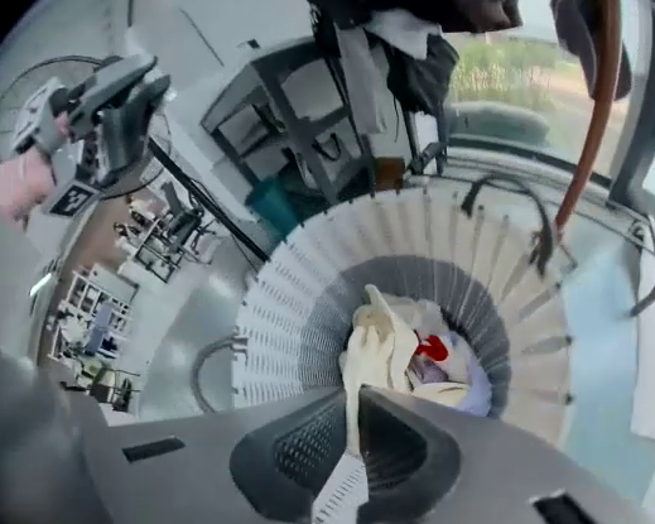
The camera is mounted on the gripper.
### What's the range from the camera to the spot at pixel 215,243?
94.6 inches

### If I'm looking through this camera, how far away is the spot at pixel 285,264?
13.3 inches

### Who's closer to the camera, the spot at pixel 207,298 or the spot at pixel 453,171?
the spot at pixel 453,171

### How far does the spot at pixel 343,176 lie from the point of view of this shot?
34.5 inches

### Out of the spot at pixel 467,135 and the spot at pixel 369,251, which is closer in?
the spot at pixel 369,251

### Find the real distance, not the image one, between the spot at pixel 467,135 and the spot at pixel 285,264.
46.8 inches

